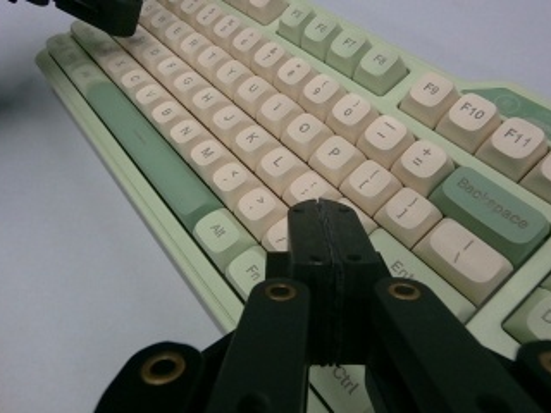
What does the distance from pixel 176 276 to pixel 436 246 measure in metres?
0.11

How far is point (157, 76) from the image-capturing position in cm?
20.7

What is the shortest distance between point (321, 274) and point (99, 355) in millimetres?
130

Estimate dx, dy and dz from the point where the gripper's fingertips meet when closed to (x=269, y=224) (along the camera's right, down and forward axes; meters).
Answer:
(-0.014, 0.000, 0.031)

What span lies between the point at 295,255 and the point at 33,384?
14.9cm

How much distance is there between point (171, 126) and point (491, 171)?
0.14m

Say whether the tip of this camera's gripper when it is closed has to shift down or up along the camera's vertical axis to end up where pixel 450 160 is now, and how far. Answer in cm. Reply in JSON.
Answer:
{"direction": "up", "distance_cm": 2.3}

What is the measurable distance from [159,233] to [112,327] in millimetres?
48

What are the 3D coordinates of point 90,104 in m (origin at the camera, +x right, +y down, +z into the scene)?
(-0.103, -0.057, 0.211)

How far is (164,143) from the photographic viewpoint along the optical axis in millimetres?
180

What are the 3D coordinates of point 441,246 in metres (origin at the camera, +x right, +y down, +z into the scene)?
(0.055, 0.014, 0.123)

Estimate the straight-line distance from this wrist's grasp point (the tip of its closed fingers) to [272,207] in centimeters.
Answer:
3.7

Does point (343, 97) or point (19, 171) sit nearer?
point (343, 97)

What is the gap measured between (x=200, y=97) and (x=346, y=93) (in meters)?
0.07

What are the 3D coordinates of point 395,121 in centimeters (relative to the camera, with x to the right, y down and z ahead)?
(4.8, -3.4, 14.8)

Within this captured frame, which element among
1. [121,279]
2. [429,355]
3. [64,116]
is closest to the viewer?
[429,355]

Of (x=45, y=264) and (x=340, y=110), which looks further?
(x=45, y=264)

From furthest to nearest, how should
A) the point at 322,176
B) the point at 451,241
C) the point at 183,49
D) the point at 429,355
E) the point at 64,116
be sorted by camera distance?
the point at 64,116 > the point at 183,49 > the point at 322,176 > the point at 451,241 > the point at 429,355

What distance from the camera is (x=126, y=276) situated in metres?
0.18

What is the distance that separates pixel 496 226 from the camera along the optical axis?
4.73 inches

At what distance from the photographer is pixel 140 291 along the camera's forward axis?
0.564 feet

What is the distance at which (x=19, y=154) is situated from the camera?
0.24m

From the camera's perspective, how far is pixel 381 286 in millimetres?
69

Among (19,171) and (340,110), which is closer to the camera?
(340,110)

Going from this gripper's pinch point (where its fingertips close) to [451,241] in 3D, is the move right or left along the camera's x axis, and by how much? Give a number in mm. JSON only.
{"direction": "right", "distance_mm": 47}

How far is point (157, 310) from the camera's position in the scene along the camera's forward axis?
0.17 meters

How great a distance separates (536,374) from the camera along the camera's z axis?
0.168 ft
